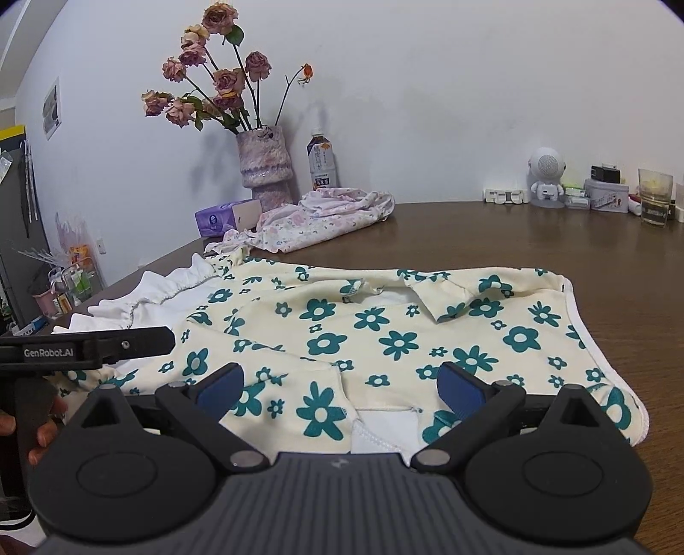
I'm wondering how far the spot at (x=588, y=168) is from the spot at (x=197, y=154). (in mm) roughly 1129 mm
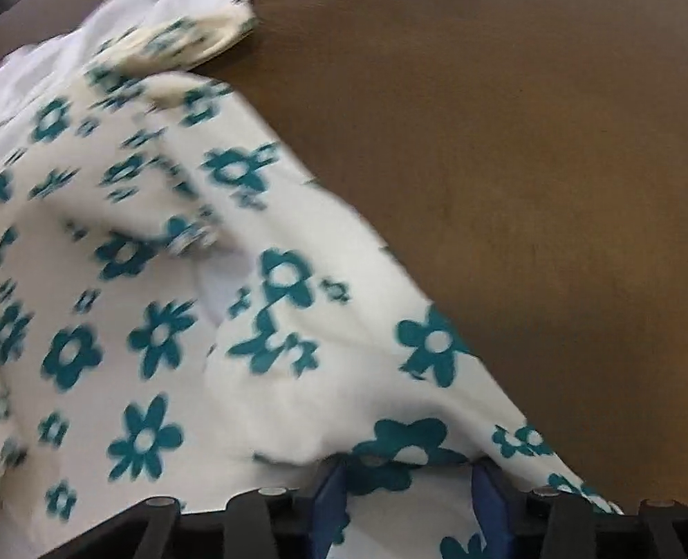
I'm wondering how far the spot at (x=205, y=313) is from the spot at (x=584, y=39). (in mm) roughly 320 mm
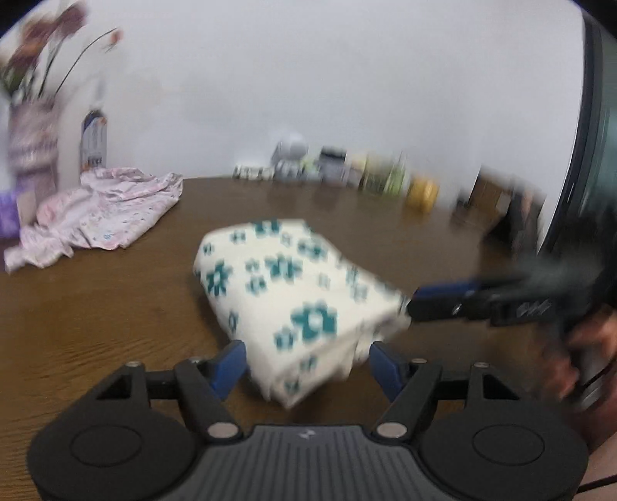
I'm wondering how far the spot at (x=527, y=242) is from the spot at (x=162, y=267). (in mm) roughly 844 mm
